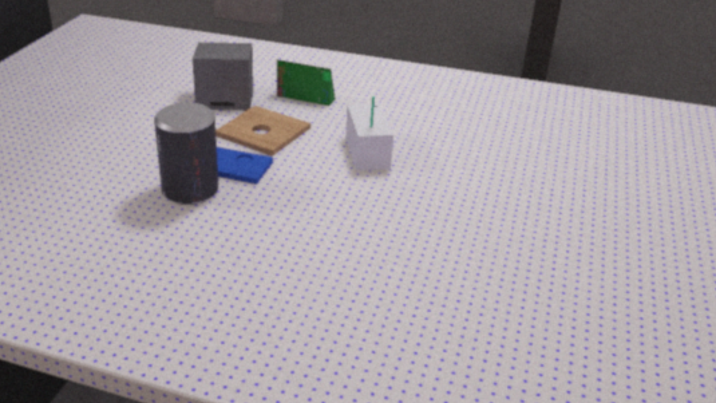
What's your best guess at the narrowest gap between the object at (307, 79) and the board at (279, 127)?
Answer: About 6.0 centimeters
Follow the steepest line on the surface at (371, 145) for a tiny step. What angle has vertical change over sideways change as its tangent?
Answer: About 90°
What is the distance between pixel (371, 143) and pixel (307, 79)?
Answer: About 22.0 centimeters
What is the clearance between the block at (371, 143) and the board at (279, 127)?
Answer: About 5.6 centimeters
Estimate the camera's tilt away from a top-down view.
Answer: About 56°
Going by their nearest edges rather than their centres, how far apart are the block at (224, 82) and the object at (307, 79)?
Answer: About 3.8 centimeters
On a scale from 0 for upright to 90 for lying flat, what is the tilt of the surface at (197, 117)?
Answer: About 89°
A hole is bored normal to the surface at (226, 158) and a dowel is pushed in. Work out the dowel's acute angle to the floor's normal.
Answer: About 0°
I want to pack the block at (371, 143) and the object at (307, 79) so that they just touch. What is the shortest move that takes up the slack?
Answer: About 10.0 centimeters
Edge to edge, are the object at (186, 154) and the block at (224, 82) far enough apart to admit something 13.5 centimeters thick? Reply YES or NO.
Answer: YES
